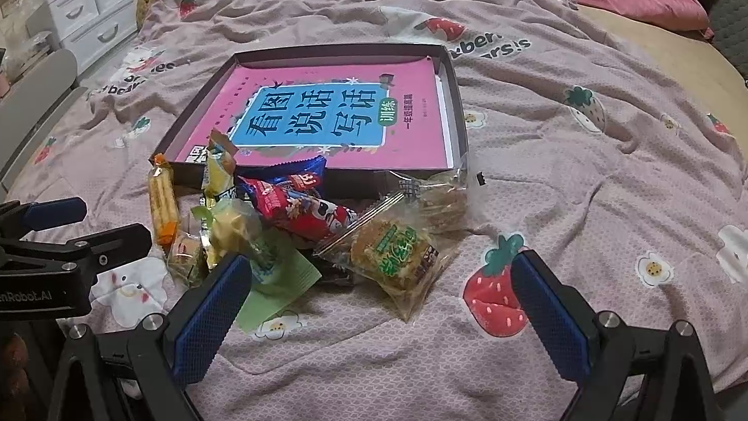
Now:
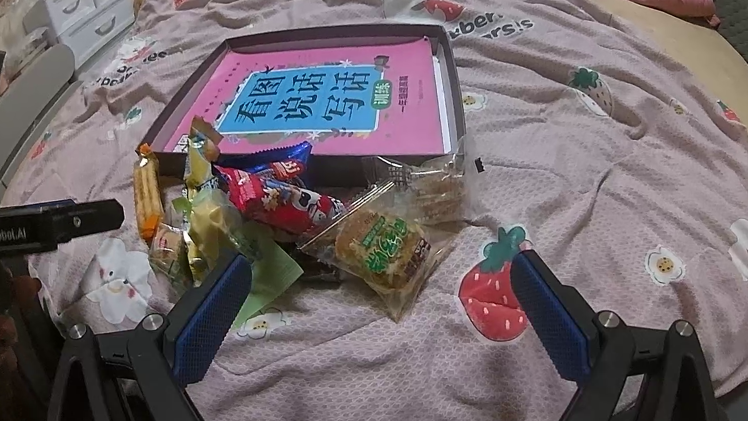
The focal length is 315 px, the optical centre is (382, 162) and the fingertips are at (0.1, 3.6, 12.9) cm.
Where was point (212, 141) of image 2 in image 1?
[228, 153]
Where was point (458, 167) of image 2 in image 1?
[462, 181]
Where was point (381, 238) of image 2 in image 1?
[393, 244]
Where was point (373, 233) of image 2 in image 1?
[386, 240]
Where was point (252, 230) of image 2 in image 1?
[272, 237]
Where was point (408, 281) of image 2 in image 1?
[418, 283]
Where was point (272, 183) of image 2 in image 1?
[294, 193]
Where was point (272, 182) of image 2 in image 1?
[293, 192]
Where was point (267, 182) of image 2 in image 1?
[289, 193]
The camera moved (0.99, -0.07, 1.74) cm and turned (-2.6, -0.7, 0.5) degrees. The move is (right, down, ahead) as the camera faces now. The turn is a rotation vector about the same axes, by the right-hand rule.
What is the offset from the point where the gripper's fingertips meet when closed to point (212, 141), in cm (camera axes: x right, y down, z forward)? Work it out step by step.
Same point in image 1: (228, 153)
Lens distortion: too large to triangulate
Depth ≈ 21.5 cm
Right of the camera ≈ -13.1 cm
Down from the camera ≈ -1.6 cm
From the fingertips = (right, down, depth) - fingertips = (-13.1, -1.6, 21.5) - (0.1, 3.6, 12.9) = (-13.2, -5.2, 8.6) cm
Is that point where the fingertips would close? no
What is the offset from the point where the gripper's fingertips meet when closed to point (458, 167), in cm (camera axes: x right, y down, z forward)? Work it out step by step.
Same point in image 1: (462, 181)
Lens distortion: small
Corrected for the turn = (462, 181) rotated by (2.6, 0.7, -0.5) degrees = (466, 166)
Disparity in x = 466 - 458 = 8 px, too small to triangulate
Depth ≈ 20.0 cm
Right of the camera = (x - centre x) · depth / focal length = (458 - 382) · 20.0 / 315 = 4.8 cm
Down from the camera = (y - centre y) · depth / focal length = (167 - 162) · 20.0 / 315 = 0.3 cm
From the fingertips = (right, down, depth) - fingertips = (4.8, 0.3, 20.0) - (0.1, 3.6, 12.9) = (4.7, -3.3, 7.1) cm
Is that point where the fingertips would close? no
